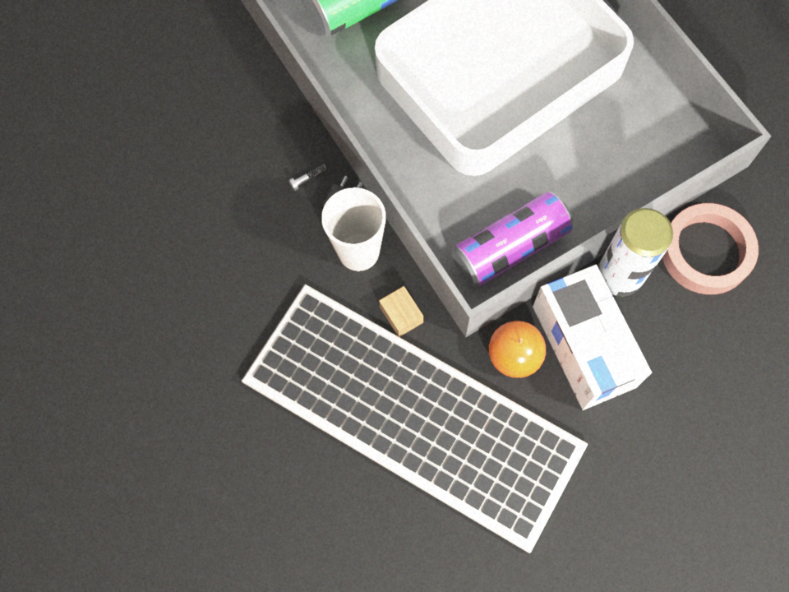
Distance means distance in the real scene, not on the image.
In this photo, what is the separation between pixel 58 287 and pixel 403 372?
1.349ft

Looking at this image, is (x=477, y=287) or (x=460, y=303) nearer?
(x=460, y=303)

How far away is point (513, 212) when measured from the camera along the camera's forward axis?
1047mm

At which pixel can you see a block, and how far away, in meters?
(401, 312), 1.031 meters

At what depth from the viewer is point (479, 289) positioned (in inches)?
41.77

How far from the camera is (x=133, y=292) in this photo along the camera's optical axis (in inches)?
42.13

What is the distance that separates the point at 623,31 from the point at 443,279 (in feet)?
1.27

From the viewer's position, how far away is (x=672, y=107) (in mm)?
1131

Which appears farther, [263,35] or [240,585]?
[263,35]

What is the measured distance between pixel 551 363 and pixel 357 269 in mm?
243

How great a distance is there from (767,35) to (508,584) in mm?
742

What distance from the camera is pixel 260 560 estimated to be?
973mm

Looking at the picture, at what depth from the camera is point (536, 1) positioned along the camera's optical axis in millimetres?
1179

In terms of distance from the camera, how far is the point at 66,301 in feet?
3.50

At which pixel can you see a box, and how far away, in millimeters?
(590, 337), 970 millimeters

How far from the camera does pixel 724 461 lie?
997 millimetres

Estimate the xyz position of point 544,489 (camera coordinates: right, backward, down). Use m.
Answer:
(0.157, -0.975, 0.203)

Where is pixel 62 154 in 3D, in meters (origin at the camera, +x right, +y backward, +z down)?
(-0.403, -1.128, -0.171)
